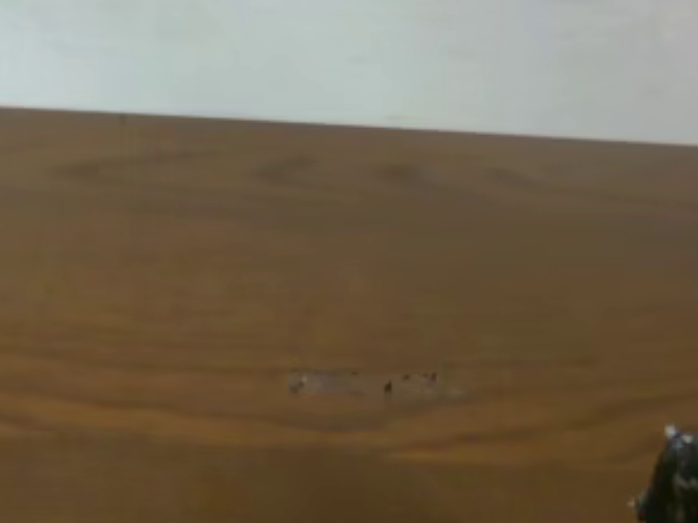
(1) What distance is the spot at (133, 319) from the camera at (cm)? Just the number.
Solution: 38.2
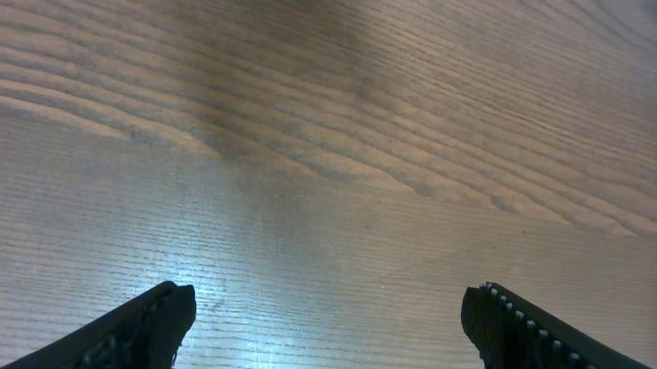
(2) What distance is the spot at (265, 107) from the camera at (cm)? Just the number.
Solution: 24.6
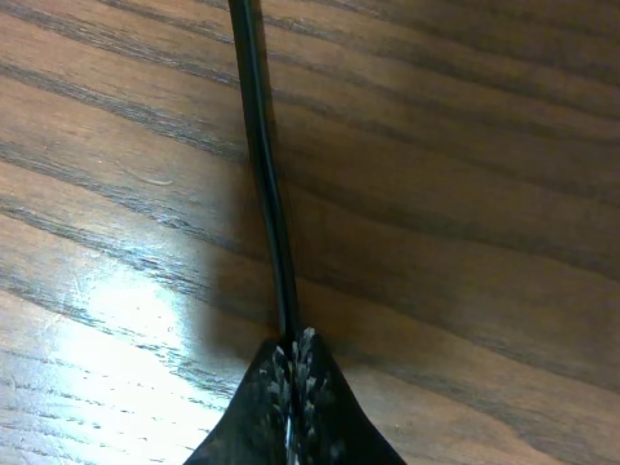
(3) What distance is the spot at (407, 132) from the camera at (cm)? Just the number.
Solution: 9.1
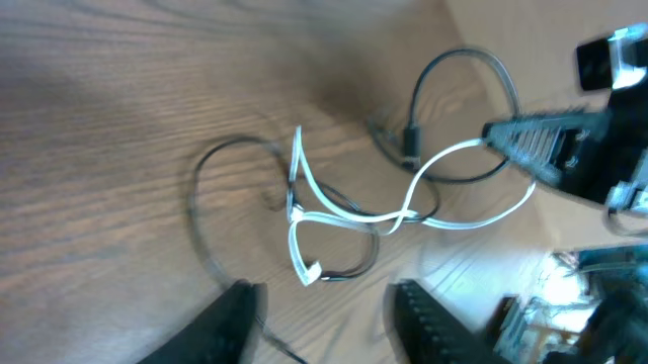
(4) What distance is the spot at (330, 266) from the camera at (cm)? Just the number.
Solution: 40.7
